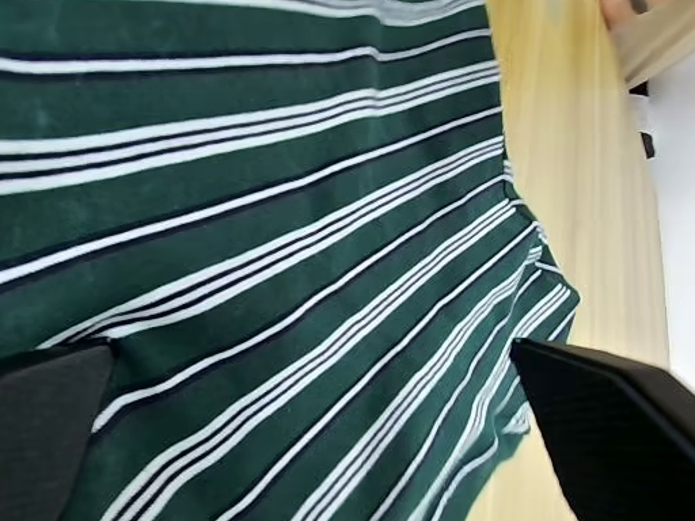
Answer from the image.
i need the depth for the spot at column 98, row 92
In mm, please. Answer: About 102 mm from the camera.
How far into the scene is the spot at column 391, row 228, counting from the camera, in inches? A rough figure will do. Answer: 7 in, roughly.
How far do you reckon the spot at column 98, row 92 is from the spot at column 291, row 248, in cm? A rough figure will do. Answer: Somewhere around 7 cm.
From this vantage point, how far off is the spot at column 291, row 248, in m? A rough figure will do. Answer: Roughly 0.14 m.
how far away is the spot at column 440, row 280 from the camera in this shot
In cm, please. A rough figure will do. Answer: That's 21 cm.
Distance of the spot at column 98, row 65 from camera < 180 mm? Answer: yes
